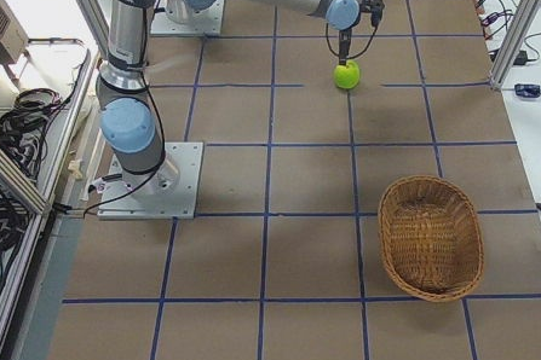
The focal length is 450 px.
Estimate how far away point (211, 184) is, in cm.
123.4
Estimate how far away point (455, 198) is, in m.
1.135
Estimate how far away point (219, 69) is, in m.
1.458
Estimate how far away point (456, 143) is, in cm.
129.8
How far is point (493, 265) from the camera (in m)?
1.102
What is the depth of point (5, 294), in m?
1.776
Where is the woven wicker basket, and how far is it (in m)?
(431, 234), 1.127 m
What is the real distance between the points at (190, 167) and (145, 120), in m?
0.229
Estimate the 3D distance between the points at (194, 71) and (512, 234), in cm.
108.8
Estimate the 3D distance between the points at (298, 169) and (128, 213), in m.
0.469
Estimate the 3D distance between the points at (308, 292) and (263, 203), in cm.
28.5
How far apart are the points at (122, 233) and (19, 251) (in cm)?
103.2
